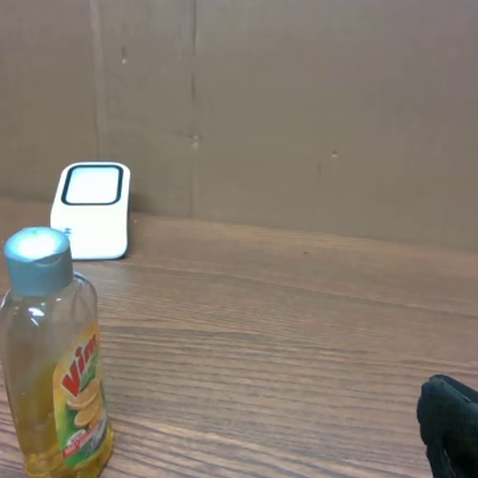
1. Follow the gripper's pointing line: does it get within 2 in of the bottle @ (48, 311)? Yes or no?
no
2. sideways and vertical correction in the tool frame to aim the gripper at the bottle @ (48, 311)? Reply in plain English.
The alignment correction needed for the bottle @ (48, 311) in the gripper frame is 8.3 cm left and 5.1 cm down.
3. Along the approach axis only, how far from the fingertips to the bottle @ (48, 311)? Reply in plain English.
The along-axis distance from the fingertips to the bottle @ (48, 311) works out to 10.7 cm.
